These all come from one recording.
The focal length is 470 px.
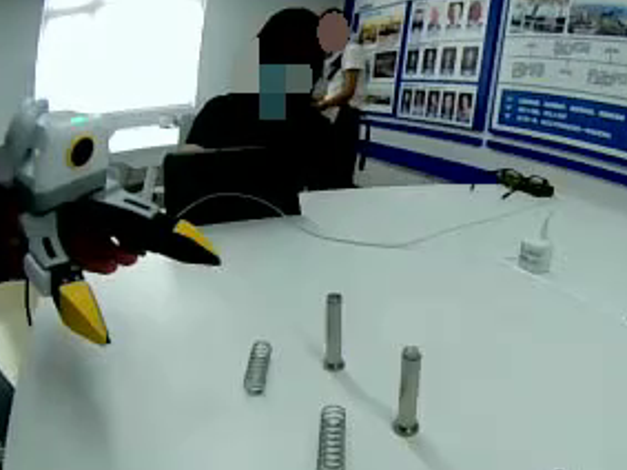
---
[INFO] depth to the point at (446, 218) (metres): 0.79
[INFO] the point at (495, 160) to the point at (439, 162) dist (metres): 0.60
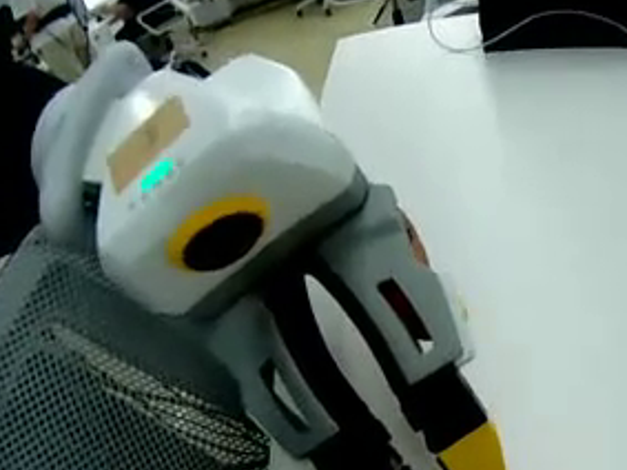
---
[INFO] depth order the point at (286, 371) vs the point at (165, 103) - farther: point at (286, 371)
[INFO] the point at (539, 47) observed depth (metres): 0.46
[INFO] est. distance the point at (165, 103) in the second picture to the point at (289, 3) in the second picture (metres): 4.50
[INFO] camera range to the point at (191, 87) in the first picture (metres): 4.46
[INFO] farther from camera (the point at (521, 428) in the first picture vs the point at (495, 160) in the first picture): point at (495, 160) in the first picture
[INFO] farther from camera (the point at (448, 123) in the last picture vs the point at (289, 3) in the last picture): point at (289, 3) in the last picture
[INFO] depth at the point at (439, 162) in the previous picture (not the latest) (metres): 3.42
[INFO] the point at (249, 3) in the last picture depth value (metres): 4.11
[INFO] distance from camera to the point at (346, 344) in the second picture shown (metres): 0.27
